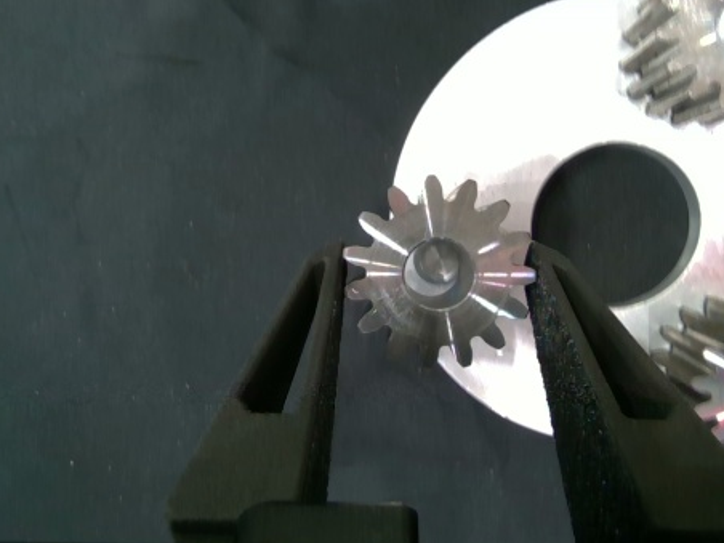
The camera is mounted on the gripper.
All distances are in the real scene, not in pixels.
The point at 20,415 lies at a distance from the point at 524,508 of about 0.18 meters.
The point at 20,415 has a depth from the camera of 0.19 meters.
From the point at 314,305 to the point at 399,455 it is 0.10 meters.
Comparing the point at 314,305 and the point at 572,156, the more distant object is the point at 572,156.
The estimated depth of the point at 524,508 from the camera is 0.18 meters.
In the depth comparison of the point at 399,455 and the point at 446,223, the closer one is the point at 446,223.
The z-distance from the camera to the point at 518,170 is 0.16 meters.
